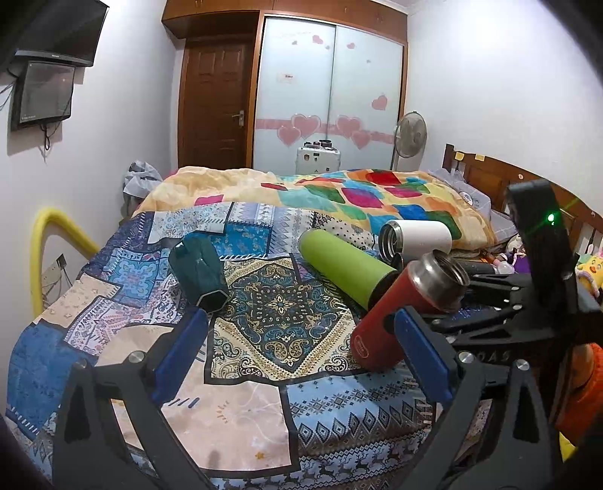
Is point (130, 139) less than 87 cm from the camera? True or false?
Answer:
false
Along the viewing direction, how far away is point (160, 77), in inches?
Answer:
about 61.8 in
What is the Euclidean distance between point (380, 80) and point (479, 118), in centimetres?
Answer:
about 114.8 cm
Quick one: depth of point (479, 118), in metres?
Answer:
about 1.097 m
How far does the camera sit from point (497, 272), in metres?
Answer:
about 0.283 m
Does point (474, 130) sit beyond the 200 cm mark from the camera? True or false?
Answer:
false
